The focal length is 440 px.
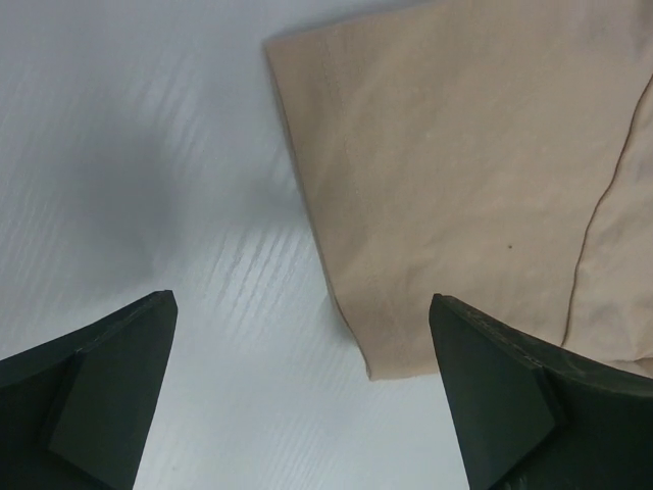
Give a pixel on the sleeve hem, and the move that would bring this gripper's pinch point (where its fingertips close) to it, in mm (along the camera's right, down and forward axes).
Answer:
(356, 255), offset (23, -14, 52)

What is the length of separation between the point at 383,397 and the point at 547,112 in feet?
0.56

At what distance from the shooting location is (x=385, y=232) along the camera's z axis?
204 millimetres

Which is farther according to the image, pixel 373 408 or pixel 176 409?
pixel 373 408

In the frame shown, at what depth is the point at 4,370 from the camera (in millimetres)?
78

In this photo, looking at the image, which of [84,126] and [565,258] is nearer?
[84,126]

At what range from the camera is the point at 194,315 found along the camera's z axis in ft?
0.57

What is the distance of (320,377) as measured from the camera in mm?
217

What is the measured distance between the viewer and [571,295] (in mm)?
293

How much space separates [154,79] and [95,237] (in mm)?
56

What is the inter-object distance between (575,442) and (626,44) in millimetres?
245

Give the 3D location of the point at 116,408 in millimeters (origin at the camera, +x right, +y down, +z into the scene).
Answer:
(-49, 39, 101)

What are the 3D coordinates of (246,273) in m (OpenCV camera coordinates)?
(-0.033, 0.011, 0.177)

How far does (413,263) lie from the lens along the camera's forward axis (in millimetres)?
219

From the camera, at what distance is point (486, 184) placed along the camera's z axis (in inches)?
8.79

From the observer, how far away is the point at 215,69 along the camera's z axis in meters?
0.15

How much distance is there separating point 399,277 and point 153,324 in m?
0.13

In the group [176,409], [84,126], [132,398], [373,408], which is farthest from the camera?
[373,408]
